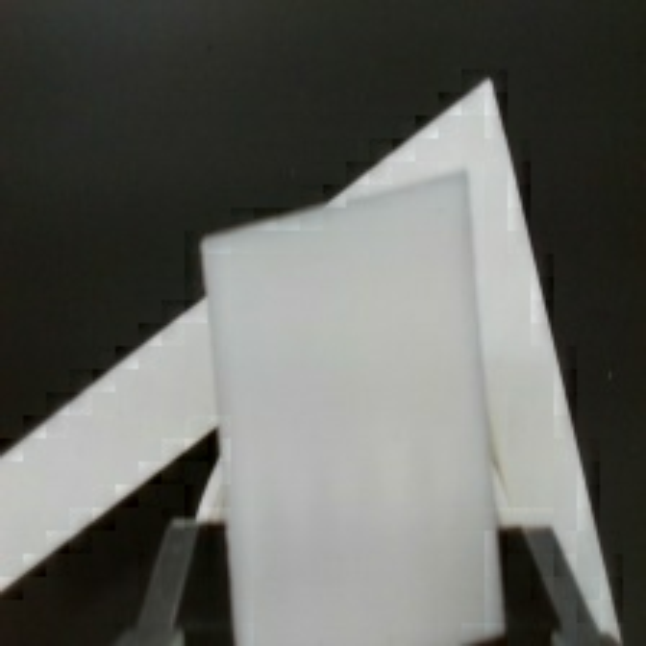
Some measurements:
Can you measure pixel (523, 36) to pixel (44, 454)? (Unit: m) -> 0.164 metres
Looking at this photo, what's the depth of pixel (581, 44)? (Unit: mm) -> 149 millimetres
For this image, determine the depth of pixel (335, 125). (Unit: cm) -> 15.3 centimetres
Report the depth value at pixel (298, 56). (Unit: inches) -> 6.0 inches
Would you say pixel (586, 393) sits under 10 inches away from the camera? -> yes
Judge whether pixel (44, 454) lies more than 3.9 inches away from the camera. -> yes
